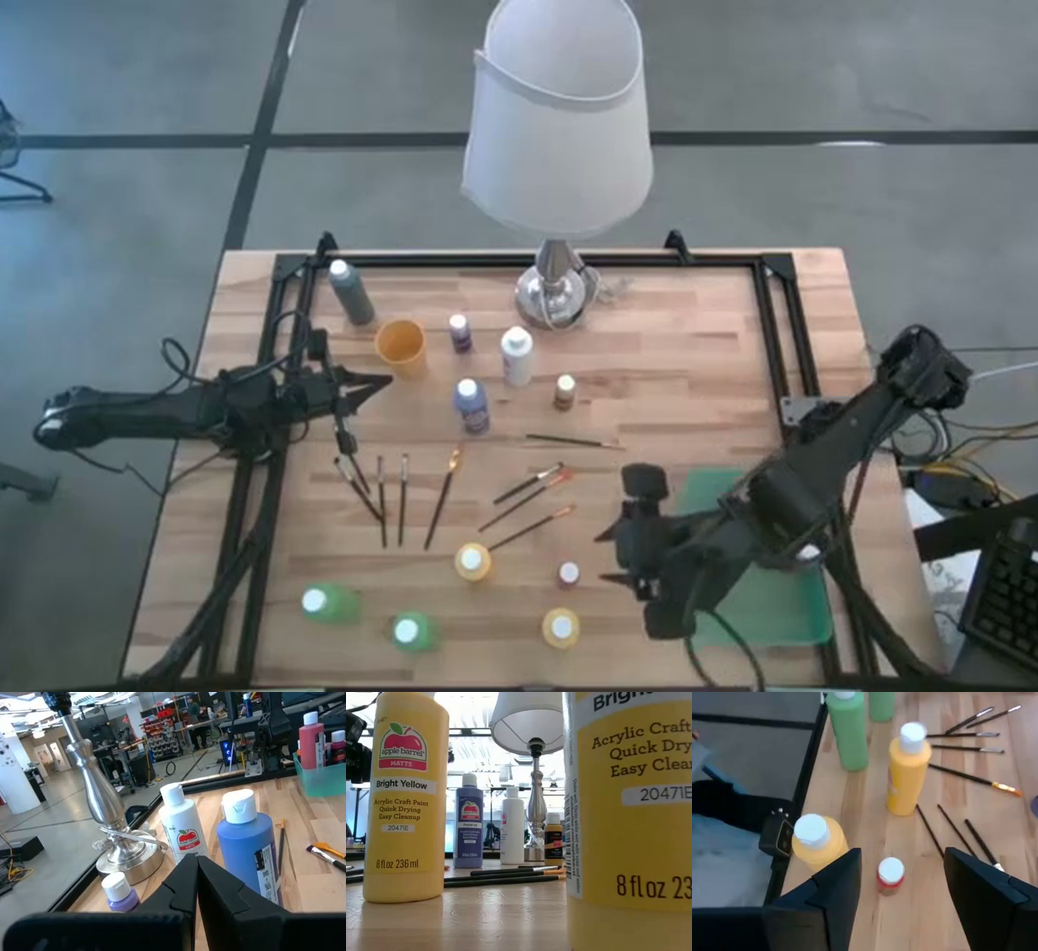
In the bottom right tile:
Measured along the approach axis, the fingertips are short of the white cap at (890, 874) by 0.116 metres.
